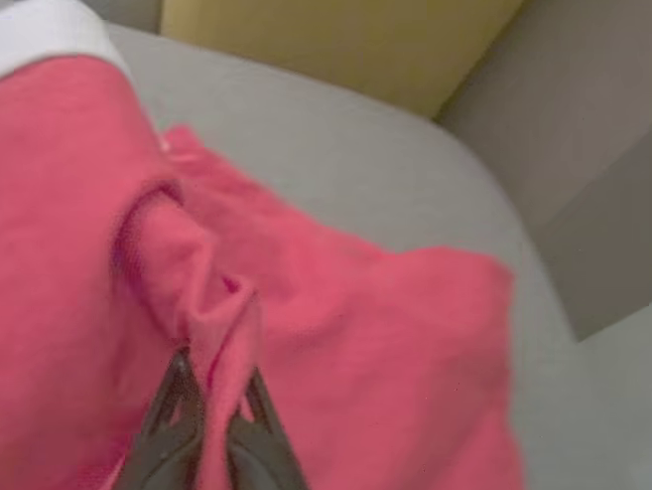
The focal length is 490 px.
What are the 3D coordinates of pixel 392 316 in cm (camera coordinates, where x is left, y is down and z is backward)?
(-3.2, 3.6, -25.5)

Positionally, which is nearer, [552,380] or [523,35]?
[552,380]

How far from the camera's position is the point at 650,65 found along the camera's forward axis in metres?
0.43

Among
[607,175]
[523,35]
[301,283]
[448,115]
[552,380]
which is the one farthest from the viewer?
[448,115]

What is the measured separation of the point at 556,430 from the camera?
0.30 meters

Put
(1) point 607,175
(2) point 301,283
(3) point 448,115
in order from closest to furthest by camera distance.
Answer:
(2) point 301,283, (1) point 607,175, (3) point 448,115

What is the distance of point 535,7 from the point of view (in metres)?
0.52

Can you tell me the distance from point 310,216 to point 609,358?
1.731 ft

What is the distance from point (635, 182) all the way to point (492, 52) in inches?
7.13

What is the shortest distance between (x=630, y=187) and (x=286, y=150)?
0.29 meters

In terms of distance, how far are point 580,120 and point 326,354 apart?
342mm

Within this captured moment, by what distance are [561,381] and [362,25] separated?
1.117 feet

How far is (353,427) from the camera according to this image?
0.21m

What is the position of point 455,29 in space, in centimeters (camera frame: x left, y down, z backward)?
(-11.2, -19.4, -51.9)

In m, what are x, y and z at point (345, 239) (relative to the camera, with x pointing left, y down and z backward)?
(-0.011, -0.003, -0.306)

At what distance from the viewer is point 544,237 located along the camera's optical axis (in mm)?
498

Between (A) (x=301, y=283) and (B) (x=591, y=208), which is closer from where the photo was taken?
(A) (x=301, y=283)

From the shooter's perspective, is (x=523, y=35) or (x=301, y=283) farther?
(x=523, y=35)

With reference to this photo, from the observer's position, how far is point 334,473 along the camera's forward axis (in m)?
0.20

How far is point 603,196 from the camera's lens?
18.64 inches

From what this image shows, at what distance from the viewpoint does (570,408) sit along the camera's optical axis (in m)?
0.32

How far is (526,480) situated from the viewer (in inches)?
10.31

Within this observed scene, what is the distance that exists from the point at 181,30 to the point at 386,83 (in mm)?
209
